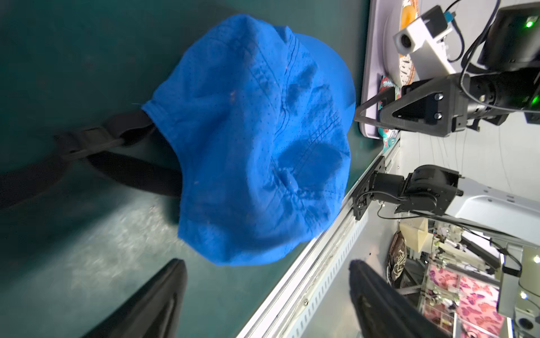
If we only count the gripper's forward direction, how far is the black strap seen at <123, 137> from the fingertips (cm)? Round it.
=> About 5 centimetres, forward only.
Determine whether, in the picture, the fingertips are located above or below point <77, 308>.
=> In the picture, the fingertips are above point <77, 308>.
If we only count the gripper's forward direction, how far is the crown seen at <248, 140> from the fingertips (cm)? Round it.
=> About 3 centimetres, forward only.
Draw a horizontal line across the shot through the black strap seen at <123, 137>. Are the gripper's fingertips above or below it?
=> The gripper's fingertips appear below the black strap seen at <123, 137> in the shot.
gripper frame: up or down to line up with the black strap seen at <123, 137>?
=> You'd move up.
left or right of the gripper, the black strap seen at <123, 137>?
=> Left!
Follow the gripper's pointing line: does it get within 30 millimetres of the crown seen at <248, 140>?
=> no
